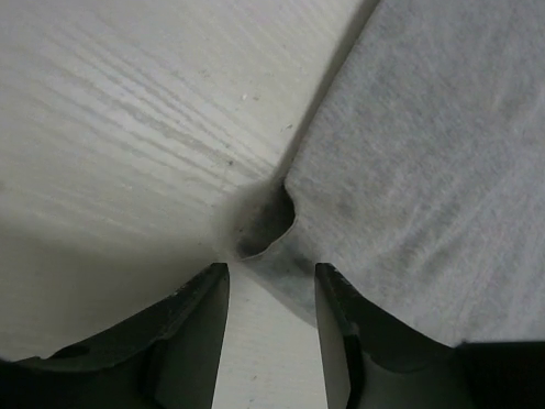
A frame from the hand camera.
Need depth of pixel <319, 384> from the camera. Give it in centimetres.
Looks like 20.1 centimetres.
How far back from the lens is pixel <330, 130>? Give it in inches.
Roughly 6.9 inches from the viewpoint.
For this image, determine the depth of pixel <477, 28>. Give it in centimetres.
It's about 22.7 centimetres away.
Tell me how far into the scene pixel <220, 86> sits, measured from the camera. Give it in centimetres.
I'd estimate 14.2 centimetres.
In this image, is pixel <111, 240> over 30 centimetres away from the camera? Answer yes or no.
No.
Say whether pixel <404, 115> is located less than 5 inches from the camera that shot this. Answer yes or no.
No.
